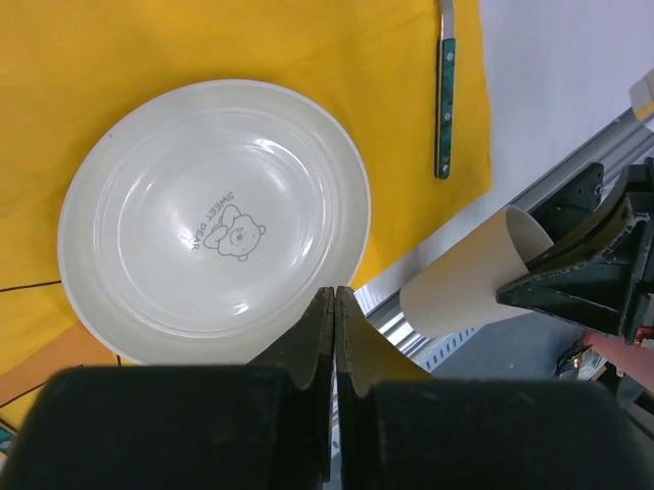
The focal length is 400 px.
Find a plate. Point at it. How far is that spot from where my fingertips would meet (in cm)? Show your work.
Where the fingertips would meet: at (334, 297), depth ≈ 14.9 cm
Plate: at (219, 204), depth ≈ 25.7 cm
Ahead = object depth - fingertip depth = 25.7 - 14.9 = 10.8 cm
Right of the fingertips ≈ -7.4 cm
Down from the fingertips ≈ -4.6 cm
Distance = √(ahead² + right² + down²) = √(10.8² + (-7.4)² + (-4.6)²) = 13.9 cm
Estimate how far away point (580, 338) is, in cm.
72.8
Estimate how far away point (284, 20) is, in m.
0.235
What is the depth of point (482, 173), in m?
0.392
